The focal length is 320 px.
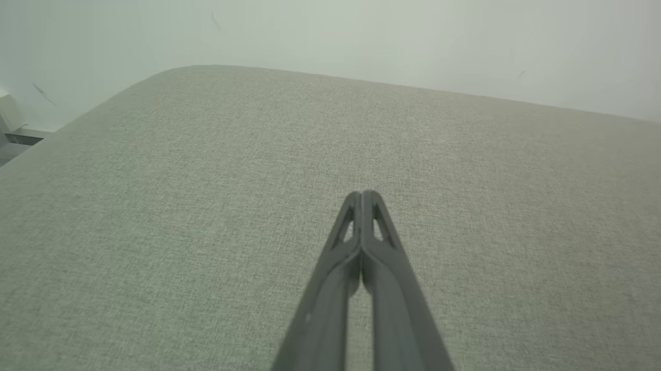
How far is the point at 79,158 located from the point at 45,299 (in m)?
0.146

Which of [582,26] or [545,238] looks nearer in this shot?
[545,238]

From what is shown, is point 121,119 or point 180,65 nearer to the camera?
point 121,119

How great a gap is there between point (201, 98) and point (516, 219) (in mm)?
348

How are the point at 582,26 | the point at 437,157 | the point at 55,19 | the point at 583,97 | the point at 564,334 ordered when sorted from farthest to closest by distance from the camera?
the point at 55,19 → the point at 583,97 → the point at 582,26 → the point at 437,157 → the point at 564,334

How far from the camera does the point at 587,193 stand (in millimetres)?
249

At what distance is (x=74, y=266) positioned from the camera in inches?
7.68

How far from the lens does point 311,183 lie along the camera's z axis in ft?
0.826

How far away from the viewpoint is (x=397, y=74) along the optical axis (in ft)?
2.039

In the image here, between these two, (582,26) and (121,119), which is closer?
(121,119)

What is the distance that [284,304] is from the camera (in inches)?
7.06

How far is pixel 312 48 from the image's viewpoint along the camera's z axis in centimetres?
61.8

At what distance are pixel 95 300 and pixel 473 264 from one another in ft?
0.740

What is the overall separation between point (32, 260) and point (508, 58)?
69.9 centimetres

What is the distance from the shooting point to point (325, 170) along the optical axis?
264 millimetres

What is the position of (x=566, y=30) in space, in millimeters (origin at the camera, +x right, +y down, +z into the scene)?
(423, -281, 525)

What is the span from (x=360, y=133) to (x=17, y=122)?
943 mm

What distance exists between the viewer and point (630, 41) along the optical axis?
511 mm

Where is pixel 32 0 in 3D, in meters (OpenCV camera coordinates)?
(-0.596, -0.370, 0.644)

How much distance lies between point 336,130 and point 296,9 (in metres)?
0.387

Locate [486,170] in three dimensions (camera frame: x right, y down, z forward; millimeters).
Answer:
(137, -13, 267)

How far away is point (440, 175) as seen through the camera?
25.9 centimetres

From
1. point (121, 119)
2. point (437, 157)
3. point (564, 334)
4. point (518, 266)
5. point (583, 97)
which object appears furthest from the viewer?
point (583, 97)
